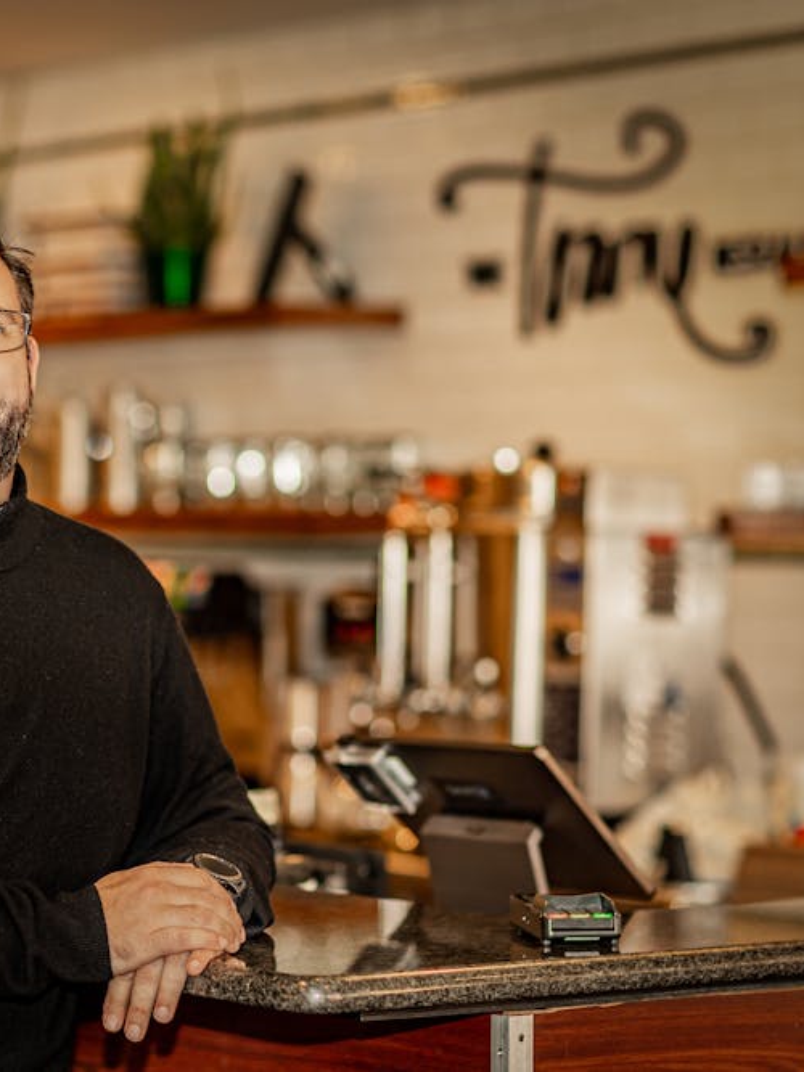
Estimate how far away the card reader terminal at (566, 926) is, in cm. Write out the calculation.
Opposite edges: (512, 923), (623, 921)
Actual size ~ 12.3 cm
Apparent size = sqrt((623 - 512)**2 + (923 - 921)**2) = 111 px
Focal length ~ 1980 px
Depth = focal length * actual size / apparent size = 1980 * 12.3 / 111 = 219.4 cm
